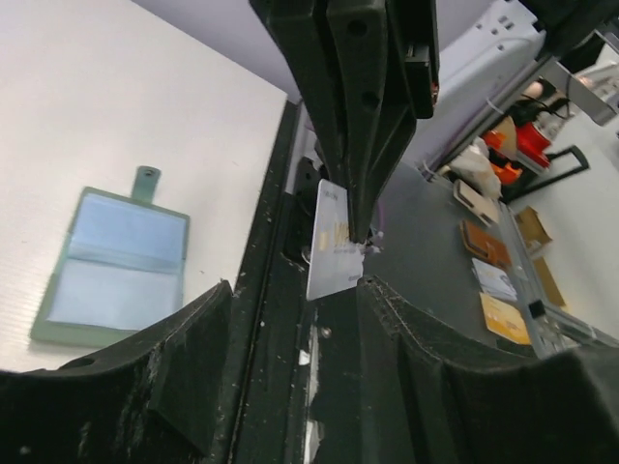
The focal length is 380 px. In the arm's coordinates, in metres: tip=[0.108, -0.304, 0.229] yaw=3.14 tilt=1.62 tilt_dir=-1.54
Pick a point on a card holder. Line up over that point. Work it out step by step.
Card holder: pixel (111, 261)
Spot straight below the gripper: (165, 428)
Offset right in the image ≈ -0.081 m
Offset up in the image ≈ 0.122 m
Image right, in the arm's axes = (cos(yaw), sin(yaw)) = (cos(3.14), sin(3.14)) = (-1.000, 0.002)
Image up, in the arm's axes = (-sin(yaw), cos(yaw)) = (-0.002, -1.000)
Move = offset right * image right + offset up * image up = -0.081 * (-1.000, 0.002) + 0.122 * (-0.002, -1.000) = (0.081, -0.122) m
New position = tip + move = (0.108, -0.304) + (0.081, -0.122) = (0.189, -0.426) m
Distance to move = sqrt(0.081^2 + (-0.122)^2) = 0.146 m
Lined up already (within 0.02 m)? 0.146 >= 0.02, so no
